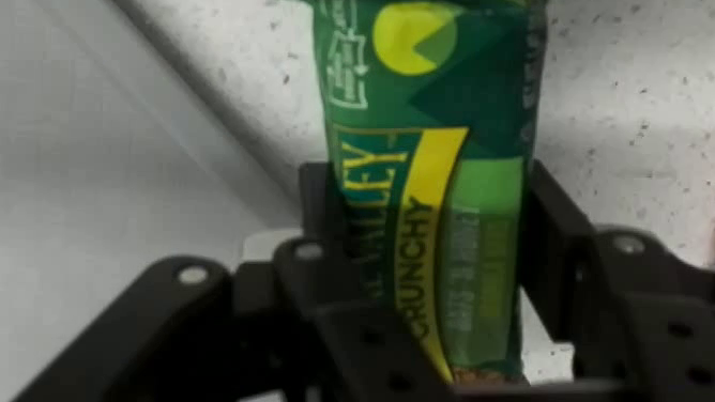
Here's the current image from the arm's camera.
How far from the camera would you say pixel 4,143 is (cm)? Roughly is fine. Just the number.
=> 21
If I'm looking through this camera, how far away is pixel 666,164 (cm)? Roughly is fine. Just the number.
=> 24
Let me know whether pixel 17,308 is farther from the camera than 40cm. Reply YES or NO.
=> NO.
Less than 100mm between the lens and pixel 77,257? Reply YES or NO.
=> NO.
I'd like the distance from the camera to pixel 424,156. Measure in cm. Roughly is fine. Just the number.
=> 15
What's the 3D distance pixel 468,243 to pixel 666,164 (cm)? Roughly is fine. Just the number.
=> 11
